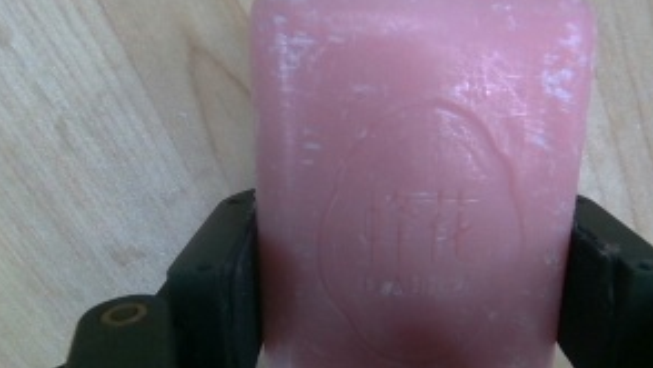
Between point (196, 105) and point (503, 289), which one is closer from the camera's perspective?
point (503, 289)

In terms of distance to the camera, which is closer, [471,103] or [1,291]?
[471,103]

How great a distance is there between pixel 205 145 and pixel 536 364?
0.240 feet

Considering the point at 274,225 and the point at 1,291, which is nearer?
the point at 274,225

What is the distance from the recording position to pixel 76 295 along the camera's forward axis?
0.358ft

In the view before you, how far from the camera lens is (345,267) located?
0.07m

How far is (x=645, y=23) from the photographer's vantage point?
3.51 inches

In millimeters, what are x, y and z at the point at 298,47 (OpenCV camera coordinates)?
(-3, -17, 63)

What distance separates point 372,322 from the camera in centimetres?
6.9

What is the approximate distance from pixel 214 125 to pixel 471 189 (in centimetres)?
5.6

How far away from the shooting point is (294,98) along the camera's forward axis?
0.212 feet

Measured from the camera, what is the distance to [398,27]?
2.42 inches

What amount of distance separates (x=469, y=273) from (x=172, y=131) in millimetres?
66

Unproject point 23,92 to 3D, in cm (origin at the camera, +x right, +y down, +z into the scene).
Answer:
(-5.9, -1.8, 10.2)

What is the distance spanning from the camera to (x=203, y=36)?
9.7cm

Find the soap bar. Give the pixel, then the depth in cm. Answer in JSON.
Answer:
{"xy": [416, 185], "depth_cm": 6.5}

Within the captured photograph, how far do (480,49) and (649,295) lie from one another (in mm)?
40

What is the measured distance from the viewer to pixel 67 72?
3.95 inches
